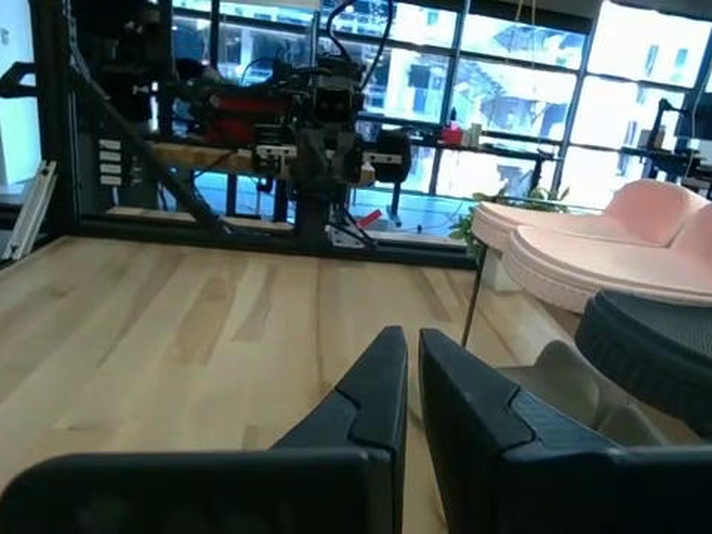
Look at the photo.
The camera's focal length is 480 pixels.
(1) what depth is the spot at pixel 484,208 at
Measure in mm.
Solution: about 364mm
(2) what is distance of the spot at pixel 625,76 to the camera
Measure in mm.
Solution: about 4255mm
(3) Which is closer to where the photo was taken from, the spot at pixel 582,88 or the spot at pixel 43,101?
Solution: the spot at pixel 43,101
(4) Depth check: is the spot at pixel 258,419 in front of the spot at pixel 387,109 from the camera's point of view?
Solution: yes
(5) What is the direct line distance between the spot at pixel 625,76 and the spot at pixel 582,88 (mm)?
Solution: about 390mm
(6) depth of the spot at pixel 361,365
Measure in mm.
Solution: about 82mm
